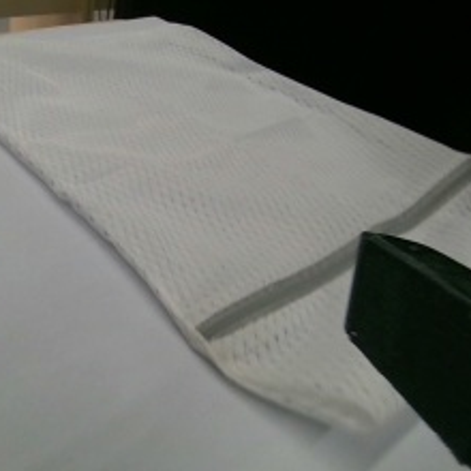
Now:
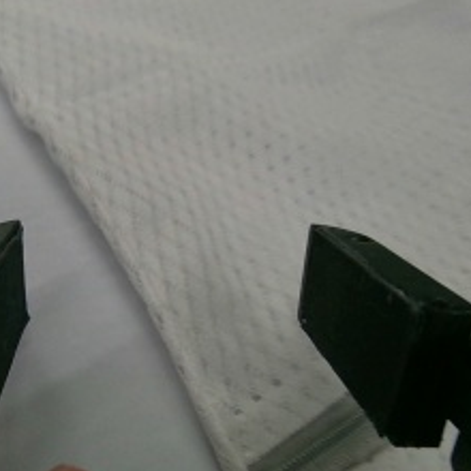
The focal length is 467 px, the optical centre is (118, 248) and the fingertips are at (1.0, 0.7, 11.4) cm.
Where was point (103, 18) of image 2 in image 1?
[93, 144]
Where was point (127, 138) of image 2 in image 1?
[115, 200]
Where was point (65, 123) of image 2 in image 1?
[82, 194]
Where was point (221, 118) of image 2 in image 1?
[164, 187]
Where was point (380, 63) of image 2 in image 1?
[254, 157]
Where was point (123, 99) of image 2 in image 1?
[110, 182]
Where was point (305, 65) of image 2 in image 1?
[210, 160]
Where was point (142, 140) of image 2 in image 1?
[124, 201]
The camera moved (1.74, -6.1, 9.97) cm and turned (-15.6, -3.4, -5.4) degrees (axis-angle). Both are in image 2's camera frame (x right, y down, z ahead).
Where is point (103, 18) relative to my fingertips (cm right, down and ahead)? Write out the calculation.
Same point in image 1: (93, 144)
Lens distortion: small
Without the rotation = (93, 144) rotated by (15.6, 3.4, 5.4) degrees = (137, -2)
Parallax in x = 137 - 103 = 34 px
Pixels from centre = 137 - 118 = 19 px
Depth = (focal length * move right - pixels from centre * move ahead) / parallax = (467 * 1.74 - 19 * 9.97) / 34 = (812.58 - 189.43) / 34 = 623.15 / 34 = 18.3 cm
Right of the camera = (x - centre x) * depth / focal length = (103 - 118) * 18.3 / 467 = -0.6 cm
Down from the camera = (y - centre y) * depth / focal length = (18 - 248) * 18.3 / 467 = -9.0 cm
From the fingertips = (right, down, depth) - fingertips = (-0.6, -9.0, 18.3) - (1.0, 0.7, 11.4) = (-1.6, -9.7, 6.9) cm
Between the fingers? no
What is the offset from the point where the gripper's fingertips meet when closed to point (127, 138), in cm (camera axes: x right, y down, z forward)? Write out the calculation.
Same point in image 1: (115, 200)
Lens distortion: small
Without the rotation = (115, 200) rotated by (15.6, 3.4, 5.4) degrees = (155, 66)
Parallax in y = 66 - 138 = -72 px
Pixels from centre = 66 - 248 = -182 px
Depth = (focal length * move down - pixels from centre * move ahead) / parallax = (467 * (-6.1) - (-182) * 9.97) / (-72) = (-2848.7 - (-1814.54)) / (-72) = -1034.16 / (-72) = 14.4 cm
Right of the camera = (x - centre x) * depth / focal length = (127 - 118) * 14.4 / 467 = 0.3 cm
Down from the camera = (y - centre y) * depth / focal length = (138 - 248) * 14.4 / 467 = -3.4 cm
From the fingertips = (right, down, depth) - fingertips = (0.3, -3.4, 14.4) - (1.0, 0.7, 11.4) = (-0.7, -4.1, 3.0) cm
Between the fingers? no
